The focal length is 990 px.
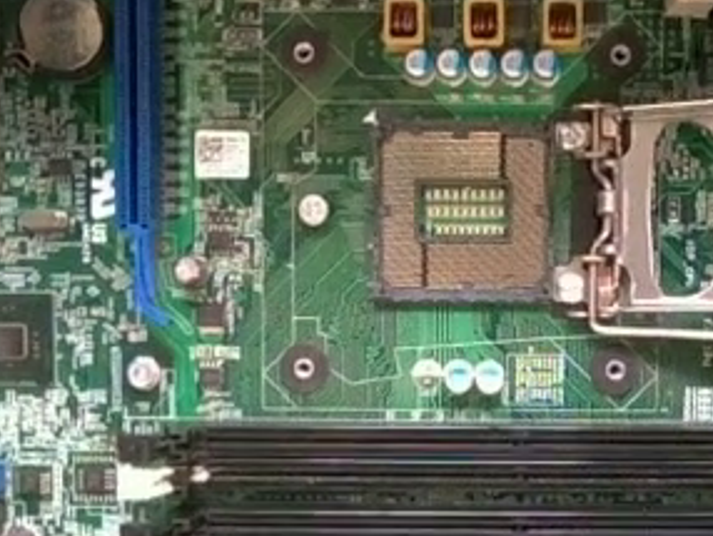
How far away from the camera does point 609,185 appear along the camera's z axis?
230 millimetres

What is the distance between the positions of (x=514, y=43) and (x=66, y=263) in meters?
0.120

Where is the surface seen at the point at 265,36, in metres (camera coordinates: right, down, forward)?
(-0.021, -0.055, 0.243)

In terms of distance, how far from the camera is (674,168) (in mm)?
233

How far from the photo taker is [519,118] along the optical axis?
236 mm

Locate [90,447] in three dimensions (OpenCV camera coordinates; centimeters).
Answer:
(-6.5, 4.4, 24.5)

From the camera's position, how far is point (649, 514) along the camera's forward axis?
22.7 cm

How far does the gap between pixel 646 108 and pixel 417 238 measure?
2.40 inches

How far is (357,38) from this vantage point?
0.240m

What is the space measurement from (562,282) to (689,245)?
0.032 m

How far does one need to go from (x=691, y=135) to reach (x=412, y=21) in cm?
7.1

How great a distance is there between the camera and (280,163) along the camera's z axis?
0.242 m

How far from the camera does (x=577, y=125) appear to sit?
23.3 centimetres

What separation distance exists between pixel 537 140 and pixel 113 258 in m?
0.106

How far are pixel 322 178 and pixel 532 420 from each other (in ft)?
0.252

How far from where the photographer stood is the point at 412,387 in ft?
0.779

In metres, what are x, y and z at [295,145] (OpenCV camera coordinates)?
(-0.014, -0.029, 0.241)

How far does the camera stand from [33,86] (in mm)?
248
